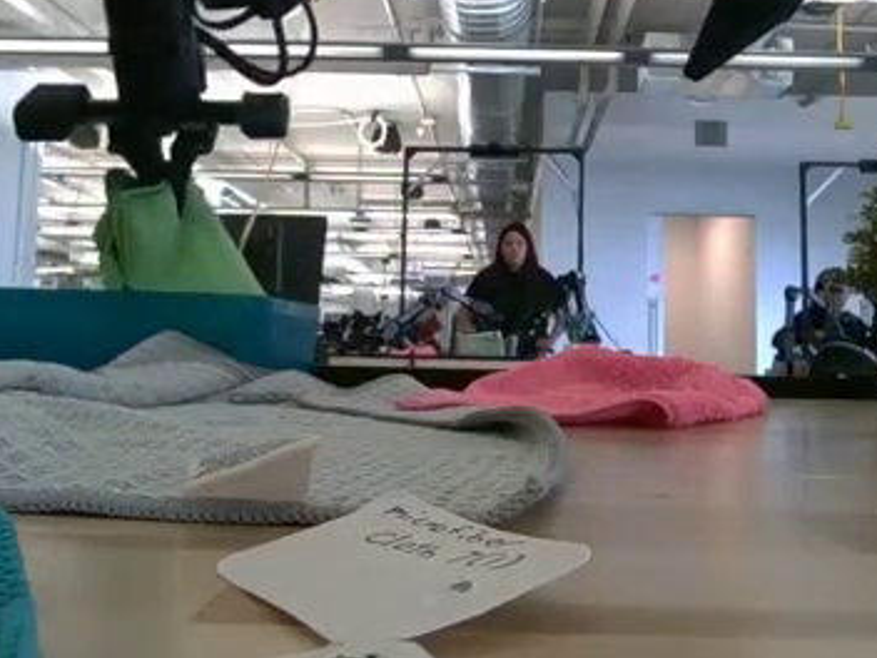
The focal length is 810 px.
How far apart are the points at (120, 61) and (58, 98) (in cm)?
5.5
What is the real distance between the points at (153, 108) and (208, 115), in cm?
4.0
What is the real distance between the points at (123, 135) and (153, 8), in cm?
9.8
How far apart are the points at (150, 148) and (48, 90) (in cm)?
7.8
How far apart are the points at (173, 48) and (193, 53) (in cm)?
2.4
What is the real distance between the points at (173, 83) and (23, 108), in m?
0.10
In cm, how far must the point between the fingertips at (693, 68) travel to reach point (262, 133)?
31.3
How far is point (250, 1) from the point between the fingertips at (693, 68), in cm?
33.1
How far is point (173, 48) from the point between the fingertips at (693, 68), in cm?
34.7
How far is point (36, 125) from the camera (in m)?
0.56
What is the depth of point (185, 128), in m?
0.60
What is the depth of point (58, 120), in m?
0.56
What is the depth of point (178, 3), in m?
0.55
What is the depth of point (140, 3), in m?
0.54
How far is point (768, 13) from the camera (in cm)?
41.1
